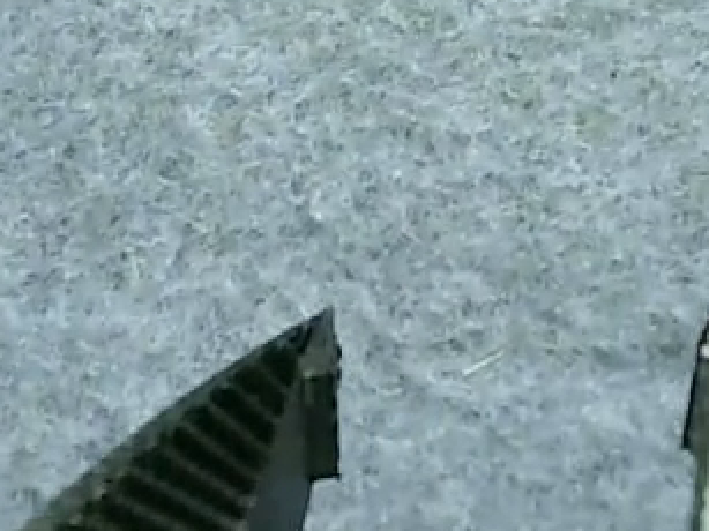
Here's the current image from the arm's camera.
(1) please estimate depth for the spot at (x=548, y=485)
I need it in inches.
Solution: Roughly 5.7 in
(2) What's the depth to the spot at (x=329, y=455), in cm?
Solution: Roughly 12.4 cm
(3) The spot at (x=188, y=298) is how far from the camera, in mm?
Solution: Roughly 162 mm
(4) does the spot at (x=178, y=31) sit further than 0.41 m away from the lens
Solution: No
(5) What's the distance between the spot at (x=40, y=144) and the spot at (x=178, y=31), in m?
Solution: Roughly 0.029 m
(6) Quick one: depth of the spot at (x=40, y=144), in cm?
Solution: Roughly 17.3 cm
